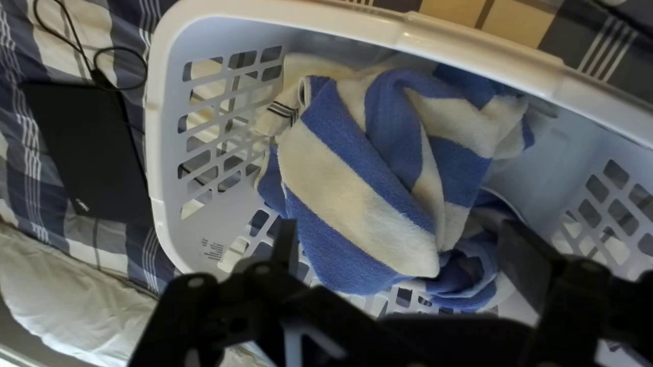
what's the real distance the point at (206,37) to the point at (36,281)
A rough figure will do.
About 107 cm.
ok so the point at (36,281) and the point at (123,166), which one is further away from the camera in this shot
The more distant is the point at (36,281).
From where this photo was taken, how far away is the point at (180,162)? A rough figure will do.
Approximately 47 cm.
Measure the point at (123,166) to the point at (132,172), straight line. A rough figure will do.
About 2 cm apart.
How far is the point at (206,37) from me, looking through this camera? A rough figure will do.
That's 36 cm.
For this image, determine the depth of the point at (252,157). A rough figure will do.
63 cm or so.
